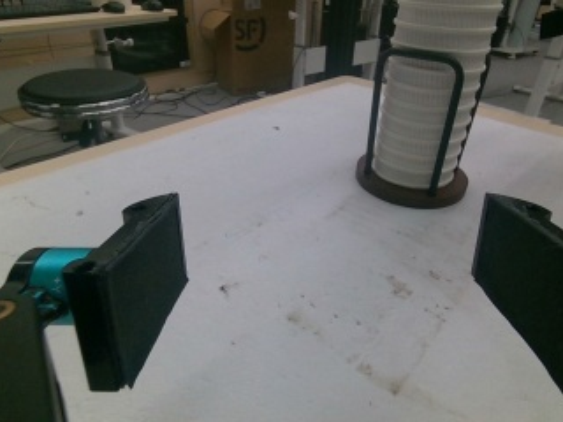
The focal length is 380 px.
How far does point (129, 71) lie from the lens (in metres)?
2.471

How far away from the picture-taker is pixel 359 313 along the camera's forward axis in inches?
9.15

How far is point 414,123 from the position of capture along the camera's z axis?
1.022 feet

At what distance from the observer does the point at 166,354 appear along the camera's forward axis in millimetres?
206

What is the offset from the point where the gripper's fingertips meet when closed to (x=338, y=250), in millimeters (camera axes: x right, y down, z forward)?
(28, 23, 172)

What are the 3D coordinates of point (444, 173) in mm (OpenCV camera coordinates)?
(144, -34, 332)

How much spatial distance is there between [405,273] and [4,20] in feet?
4.683

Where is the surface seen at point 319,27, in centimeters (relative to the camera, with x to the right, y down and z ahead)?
(23.6, -113.9, 234.0)

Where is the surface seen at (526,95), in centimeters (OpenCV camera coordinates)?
(187.3, -87.9, 281.9)

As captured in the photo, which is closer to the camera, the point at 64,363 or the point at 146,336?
the point at 146,336

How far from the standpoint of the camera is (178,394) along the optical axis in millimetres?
187

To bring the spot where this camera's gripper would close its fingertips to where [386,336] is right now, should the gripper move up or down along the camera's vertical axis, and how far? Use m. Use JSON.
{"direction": "down", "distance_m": 0.066}

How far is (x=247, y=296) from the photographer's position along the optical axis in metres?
0.244

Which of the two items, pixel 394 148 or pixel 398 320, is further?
pixel 394 148

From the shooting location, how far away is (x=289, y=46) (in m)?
2.609

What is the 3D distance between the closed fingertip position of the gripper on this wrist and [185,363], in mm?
133

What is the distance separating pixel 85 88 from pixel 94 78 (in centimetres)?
10.3

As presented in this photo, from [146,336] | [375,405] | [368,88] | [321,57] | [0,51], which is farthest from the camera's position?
[321,57]

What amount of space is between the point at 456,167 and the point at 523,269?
31.9cm

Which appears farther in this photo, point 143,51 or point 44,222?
point 143,51

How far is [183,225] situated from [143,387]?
0.140 m

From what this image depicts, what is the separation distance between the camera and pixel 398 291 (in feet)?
0.815

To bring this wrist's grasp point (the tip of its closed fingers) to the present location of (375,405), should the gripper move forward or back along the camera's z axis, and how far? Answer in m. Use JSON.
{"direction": "forward", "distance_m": 0.071}

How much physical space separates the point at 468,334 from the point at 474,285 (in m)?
0.046

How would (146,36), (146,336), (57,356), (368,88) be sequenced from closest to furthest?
(146,336) → (57,356) → (368,88) → (146,36)

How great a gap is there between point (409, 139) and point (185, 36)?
2639mm

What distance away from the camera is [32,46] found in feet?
5.626
